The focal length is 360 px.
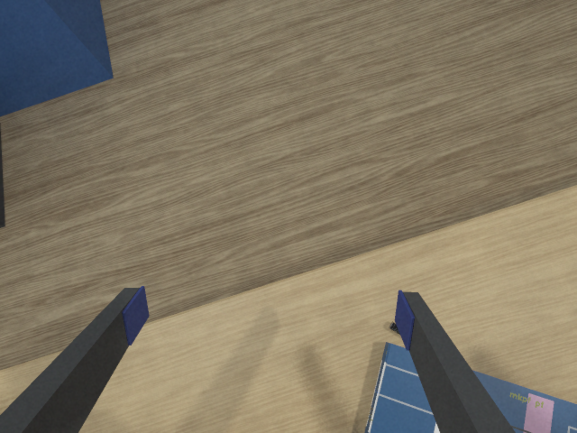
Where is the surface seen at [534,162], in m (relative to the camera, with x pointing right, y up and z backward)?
(0.741, 0.162, -1.095)

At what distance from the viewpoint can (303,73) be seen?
4.220 ft

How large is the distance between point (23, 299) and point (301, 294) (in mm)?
1254

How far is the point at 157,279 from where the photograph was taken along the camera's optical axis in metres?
1.131

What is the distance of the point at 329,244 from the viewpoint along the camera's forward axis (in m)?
1.098

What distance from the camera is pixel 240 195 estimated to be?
1.180 m

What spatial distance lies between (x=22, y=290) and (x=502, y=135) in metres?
1.604

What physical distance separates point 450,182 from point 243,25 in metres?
0.950

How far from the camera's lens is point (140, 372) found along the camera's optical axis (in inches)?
10.72

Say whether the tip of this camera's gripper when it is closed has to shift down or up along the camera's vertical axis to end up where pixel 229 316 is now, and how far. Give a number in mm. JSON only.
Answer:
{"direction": "down", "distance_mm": 40}

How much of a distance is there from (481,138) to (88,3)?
1494 mm

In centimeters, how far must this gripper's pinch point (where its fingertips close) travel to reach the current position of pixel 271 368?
13.4

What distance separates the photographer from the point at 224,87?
1.309 m

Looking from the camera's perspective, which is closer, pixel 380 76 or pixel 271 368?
pixel 271 368

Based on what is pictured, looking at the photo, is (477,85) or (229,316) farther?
(477,85)

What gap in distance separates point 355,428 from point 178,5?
1631mm

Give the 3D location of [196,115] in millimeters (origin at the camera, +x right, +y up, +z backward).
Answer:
(-328, 360, -1290)

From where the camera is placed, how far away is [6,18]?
3.496ft

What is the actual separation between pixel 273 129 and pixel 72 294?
83.9cm

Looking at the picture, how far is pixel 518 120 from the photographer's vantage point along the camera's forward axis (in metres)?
1.140

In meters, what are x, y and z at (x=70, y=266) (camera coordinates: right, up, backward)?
(-0.707, -0.162, -1.179)

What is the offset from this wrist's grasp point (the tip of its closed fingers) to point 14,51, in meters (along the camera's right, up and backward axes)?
(-0.873, 0.565, -1.017)

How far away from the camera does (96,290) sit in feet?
3.757

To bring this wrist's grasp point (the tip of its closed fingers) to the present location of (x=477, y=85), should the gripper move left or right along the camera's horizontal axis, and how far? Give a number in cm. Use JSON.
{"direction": "right", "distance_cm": 62.8}
